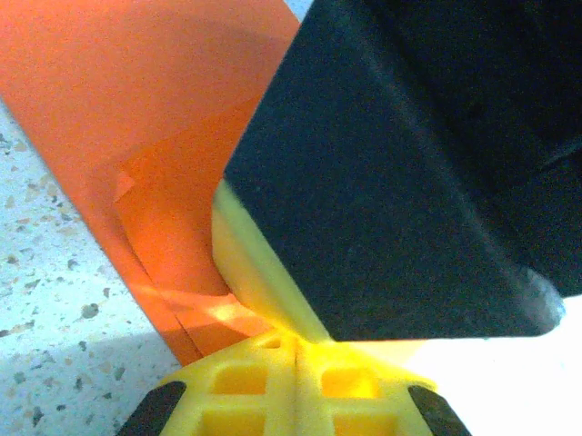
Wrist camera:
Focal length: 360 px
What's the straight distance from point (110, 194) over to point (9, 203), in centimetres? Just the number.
2

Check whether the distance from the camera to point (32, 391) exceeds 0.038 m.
yes

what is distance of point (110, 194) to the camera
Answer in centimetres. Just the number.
9

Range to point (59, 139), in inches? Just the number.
4

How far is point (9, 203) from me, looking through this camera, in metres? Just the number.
0.09

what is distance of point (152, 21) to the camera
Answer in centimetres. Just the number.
11

